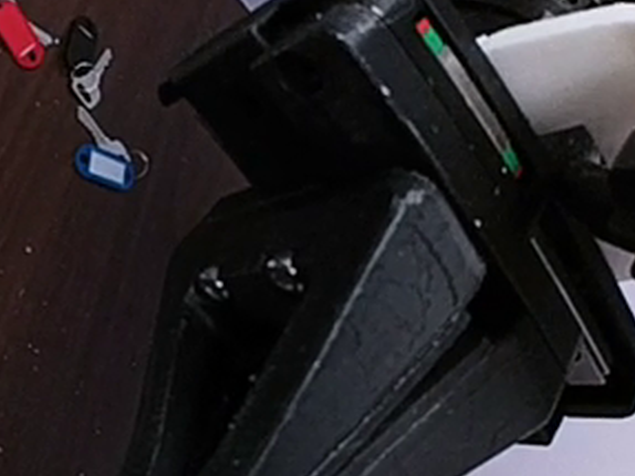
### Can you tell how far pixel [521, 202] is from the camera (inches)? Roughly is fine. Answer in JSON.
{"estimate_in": 5}

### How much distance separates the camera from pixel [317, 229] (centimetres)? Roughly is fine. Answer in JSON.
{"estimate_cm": 12}

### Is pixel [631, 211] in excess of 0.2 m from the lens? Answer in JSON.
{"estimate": false}

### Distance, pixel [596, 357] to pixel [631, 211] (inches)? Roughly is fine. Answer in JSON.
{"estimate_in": 2}

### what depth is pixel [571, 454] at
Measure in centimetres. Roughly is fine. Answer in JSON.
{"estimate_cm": 72}

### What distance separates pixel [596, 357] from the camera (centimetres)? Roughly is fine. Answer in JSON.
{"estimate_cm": 14}

